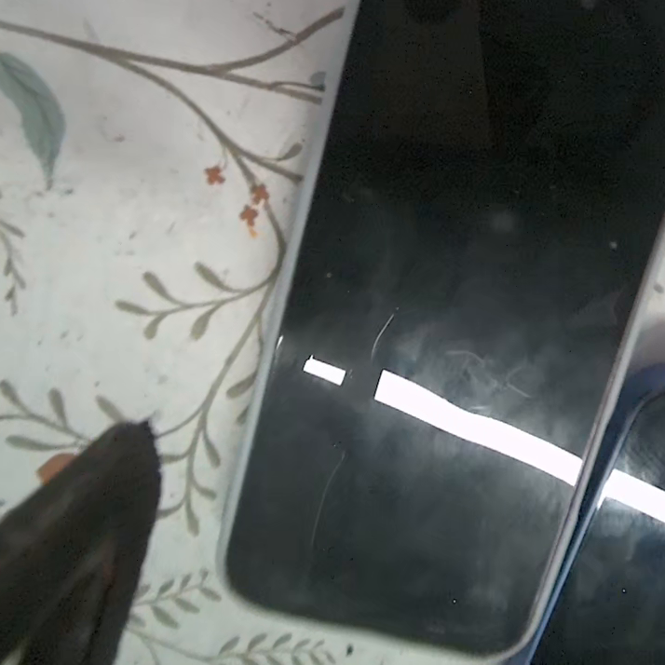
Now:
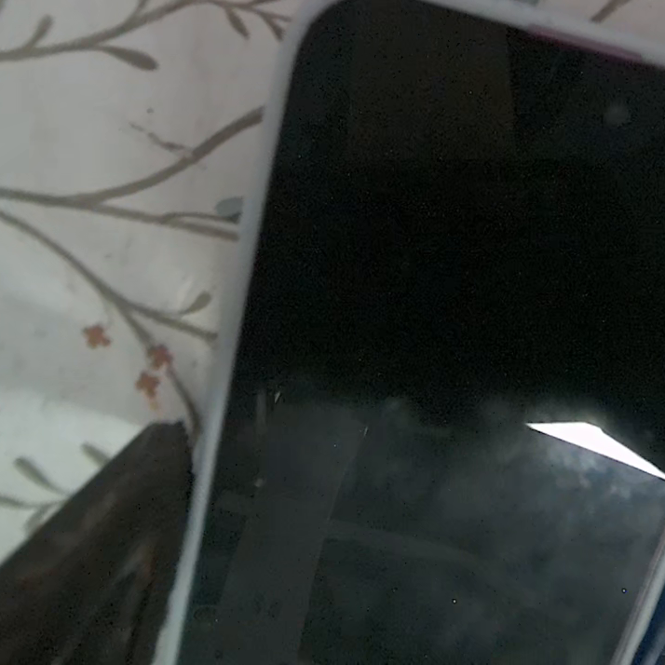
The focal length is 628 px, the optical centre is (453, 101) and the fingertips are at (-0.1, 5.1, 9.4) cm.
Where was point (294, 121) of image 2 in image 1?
[365, 11]
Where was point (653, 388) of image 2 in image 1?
[613, 215]
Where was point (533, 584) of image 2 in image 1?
[528, 369]
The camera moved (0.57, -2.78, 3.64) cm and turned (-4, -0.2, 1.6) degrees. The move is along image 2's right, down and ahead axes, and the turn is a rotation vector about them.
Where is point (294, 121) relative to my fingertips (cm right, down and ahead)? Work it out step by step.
Same point in image 1: (365, 11)
Lens distortion: small
With the camera's turn undone = (365, 11) rotated by (4, 0.2, -1.6) degrees = (363, -32)
Shift in y = -32 − 121 = -153 px
Pixels from centre = -32 − 101 = -133 px
Depth = (focal length × move down − pixels from centre × move ahead) / shift = (628 × (-2.78) − (-133) × 3.64) / (-153) = (-1745.84 − (-484.12)) / (-153) = -1261.72 / (-153) = 8.2 cm
Right of the camera = (x − centre x) × depth / focal length = (294 − 453) × 8.2 / 628 = -2.1 cm
Down from the camera = (y − centre y) × depth / focal length = (121 − 101) × 8.2 / 628 = 0.3 cm
From the fingertips = (right, down, depth) − fingertips = (-2.1, 0.3, 8.2) − (-0.1, 5.1, 9.4) = (-2.0, -4.8, -1.2) cm
Between the fingers? no
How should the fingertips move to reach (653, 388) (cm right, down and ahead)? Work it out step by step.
Same point in image 1: (613, 215)
Lens distortion: small
With the camera's turn undone = (613, 215) rotated by (4, 0.2, -1.6) degrees = (616, 166)
Shift in y = 166 − 388 = -222 px
Pixels from centre = 166 − 101 = 65 px
Depth = (focal length × move down − pixels from centre × move ahead) / shift = (628 × (-2.78) − 65 × 3.64) / (-222) = (-1745.84 − 236.6) / (-222) = -1982.44 / (-222) = 8.9 cm
Right of the camera ≈ 2.9 cm
Down from the camera ≈ 3.9 cm
From the fingertips = (right, down, depth) − fingertips = (2.9, 3.9, 8.9) − (-0.1, 5.1, 9.4) = (3.0, -1.2, -0.5) cm
Between the fingers? maybe
